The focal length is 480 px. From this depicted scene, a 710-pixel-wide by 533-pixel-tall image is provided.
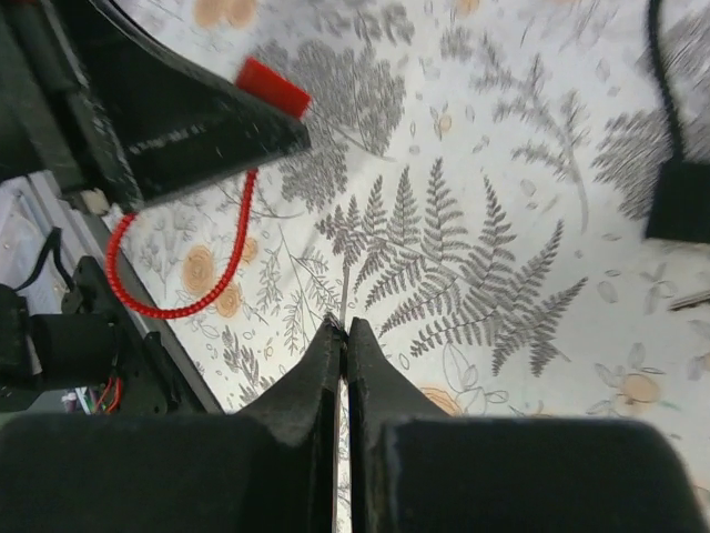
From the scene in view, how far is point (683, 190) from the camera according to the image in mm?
179

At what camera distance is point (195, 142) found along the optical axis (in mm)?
200

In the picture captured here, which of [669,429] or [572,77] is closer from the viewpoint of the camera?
[669,429]

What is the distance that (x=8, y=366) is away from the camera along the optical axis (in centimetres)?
31.8

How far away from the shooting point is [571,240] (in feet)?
0.712

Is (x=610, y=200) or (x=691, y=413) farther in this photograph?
(x=610, y=200)

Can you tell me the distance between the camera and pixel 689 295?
0.190 meters

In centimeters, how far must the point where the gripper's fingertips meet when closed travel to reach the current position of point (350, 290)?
13.6

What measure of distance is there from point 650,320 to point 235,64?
0.321 meters

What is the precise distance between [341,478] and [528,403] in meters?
0.168

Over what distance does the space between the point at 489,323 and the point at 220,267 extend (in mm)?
206

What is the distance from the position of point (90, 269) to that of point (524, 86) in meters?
0.405

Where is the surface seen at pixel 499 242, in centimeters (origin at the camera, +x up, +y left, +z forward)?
(1.2, -7.1, 23.5)

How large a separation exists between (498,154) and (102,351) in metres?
0.342

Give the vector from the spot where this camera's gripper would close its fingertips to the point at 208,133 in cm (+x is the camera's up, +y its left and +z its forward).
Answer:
(7.6, 5.9, 5.2)

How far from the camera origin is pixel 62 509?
0.030m

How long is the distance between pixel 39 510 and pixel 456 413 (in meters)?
0.230

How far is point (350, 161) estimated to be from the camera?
0.293 metres

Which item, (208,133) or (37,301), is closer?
(208,133)

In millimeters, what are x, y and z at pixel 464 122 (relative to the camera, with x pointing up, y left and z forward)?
(75, -57, 252)

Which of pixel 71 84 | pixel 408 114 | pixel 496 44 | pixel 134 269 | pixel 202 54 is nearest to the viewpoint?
pixel 71 84

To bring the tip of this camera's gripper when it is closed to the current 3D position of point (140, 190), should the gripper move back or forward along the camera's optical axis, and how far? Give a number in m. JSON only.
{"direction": "forward", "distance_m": 0.041}

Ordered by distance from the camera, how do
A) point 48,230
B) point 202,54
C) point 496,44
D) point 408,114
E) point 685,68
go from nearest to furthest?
point 685,68 → point 496,44 → point 408,114 → point 202,54 → point 48,230

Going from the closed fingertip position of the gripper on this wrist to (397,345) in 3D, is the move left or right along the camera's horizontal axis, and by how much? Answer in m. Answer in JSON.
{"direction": "right", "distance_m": 0.026}

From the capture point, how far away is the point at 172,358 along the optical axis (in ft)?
1.244

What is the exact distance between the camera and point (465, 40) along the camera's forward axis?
0.837 ft

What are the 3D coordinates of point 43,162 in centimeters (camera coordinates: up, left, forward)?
(3.8, 11.5, 17.5)
